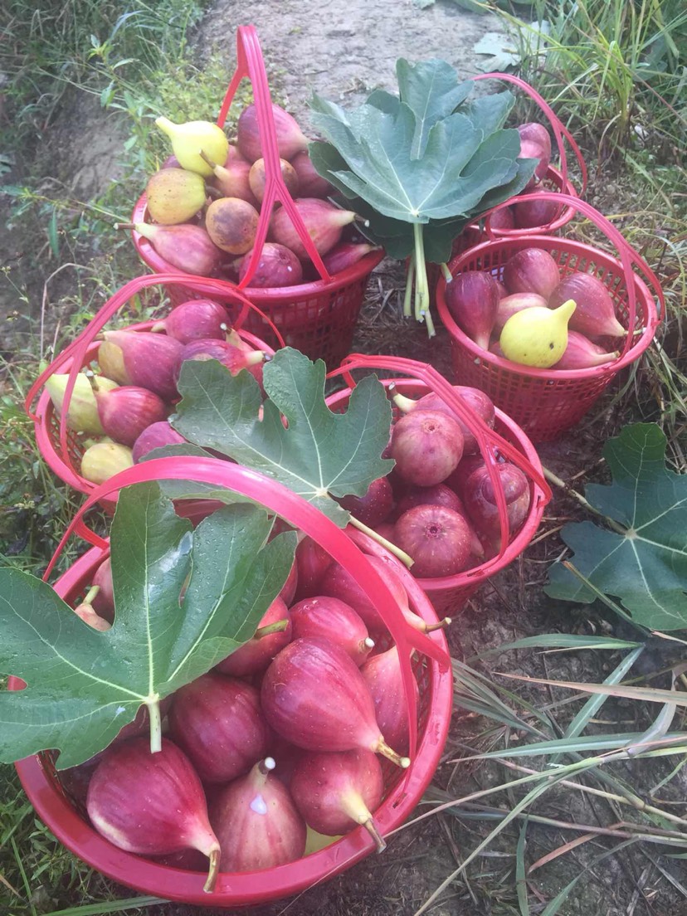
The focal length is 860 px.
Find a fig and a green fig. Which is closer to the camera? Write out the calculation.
Fig: at (152, 803), depth ≈ 40.6 cm
Green fig: at (195, 143), depth ≈ 75.0 cm
Comparison: 40.6 < 75.0
Closer to the camera: fig
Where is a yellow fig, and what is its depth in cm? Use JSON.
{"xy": [537, 335], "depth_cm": 66.7}
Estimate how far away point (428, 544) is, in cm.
53.8
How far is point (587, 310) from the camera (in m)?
0.708
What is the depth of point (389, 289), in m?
0.943
